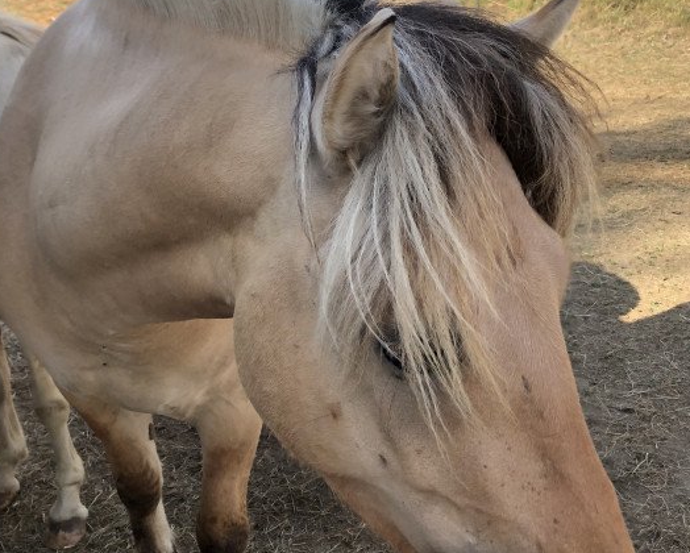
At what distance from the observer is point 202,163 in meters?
1.27

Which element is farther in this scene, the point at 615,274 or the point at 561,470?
the point at 615,274

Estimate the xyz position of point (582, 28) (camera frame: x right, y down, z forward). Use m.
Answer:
(2.31, -2.42, 8.05)

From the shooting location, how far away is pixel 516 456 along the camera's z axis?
3.35ft

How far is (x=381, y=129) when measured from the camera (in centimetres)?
110

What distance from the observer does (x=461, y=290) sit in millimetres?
1035

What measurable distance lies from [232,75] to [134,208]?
11.2 inches

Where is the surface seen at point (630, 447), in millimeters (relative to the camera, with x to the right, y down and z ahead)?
(1017, 609, 2946)

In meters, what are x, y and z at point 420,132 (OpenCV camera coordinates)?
(0.10, -0.19, 1.07)

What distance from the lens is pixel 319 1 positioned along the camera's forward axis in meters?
1.25

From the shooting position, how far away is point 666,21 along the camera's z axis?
7852 mm

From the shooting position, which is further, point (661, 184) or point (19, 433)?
point (661, 184)

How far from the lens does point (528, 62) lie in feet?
3.94

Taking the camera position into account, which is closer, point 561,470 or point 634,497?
point 561,470

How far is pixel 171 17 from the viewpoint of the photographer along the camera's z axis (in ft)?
4.75

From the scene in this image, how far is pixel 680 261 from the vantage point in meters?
4.19

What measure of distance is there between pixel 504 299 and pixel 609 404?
2.32m

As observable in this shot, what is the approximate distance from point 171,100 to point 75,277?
0.45 metres

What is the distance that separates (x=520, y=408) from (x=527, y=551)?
0.58 ft

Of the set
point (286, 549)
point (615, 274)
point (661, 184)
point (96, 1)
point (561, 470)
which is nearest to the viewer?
point (561, 470)

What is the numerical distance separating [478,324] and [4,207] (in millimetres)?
1198

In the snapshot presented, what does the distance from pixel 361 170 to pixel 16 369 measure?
113 inches

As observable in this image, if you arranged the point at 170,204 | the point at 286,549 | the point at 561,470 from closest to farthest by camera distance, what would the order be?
1. the point at 561,470
2. the point at 170,204
3. the point at 286,549
